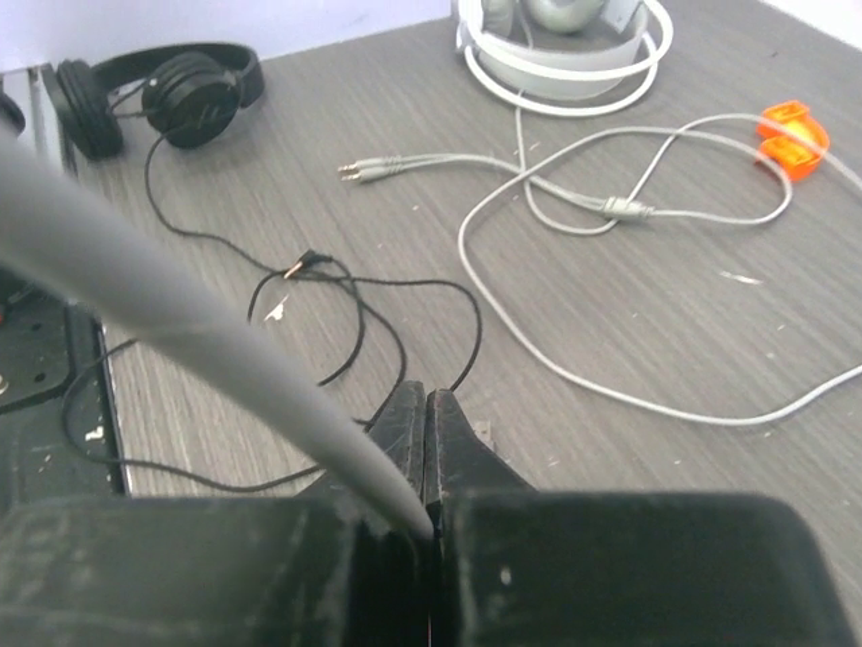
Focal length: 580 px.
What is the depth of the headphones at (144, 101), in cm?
44.0
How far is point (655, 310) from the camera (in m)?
0.355
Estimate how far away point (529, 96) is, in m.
0.511
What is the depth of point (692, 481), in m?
0.285
